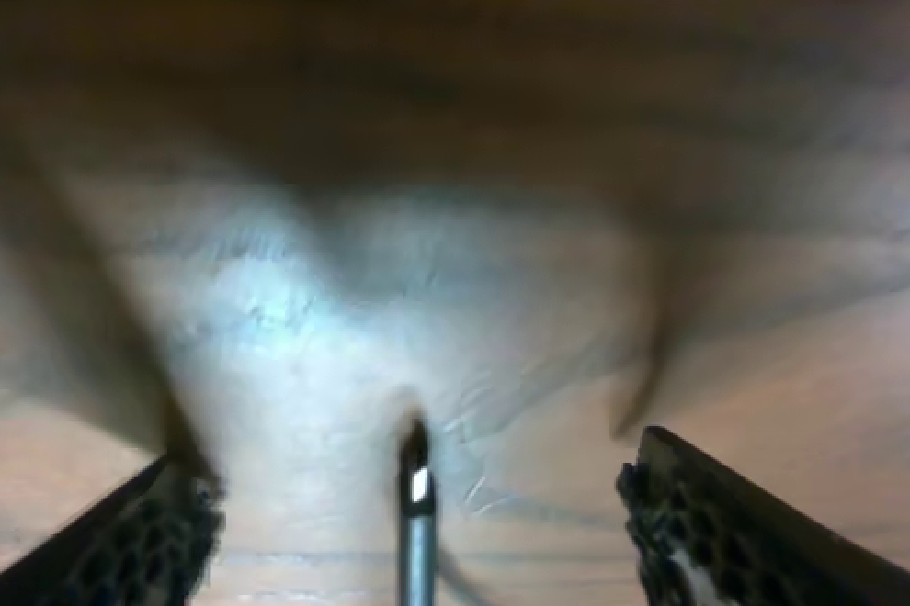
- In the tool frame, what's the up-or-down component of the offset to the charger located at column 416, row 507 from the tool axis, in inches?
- Target offset 0.5 inches down.
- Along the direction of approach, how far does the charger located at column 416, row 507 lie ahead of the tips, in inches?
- That'd be 0.4 inches.
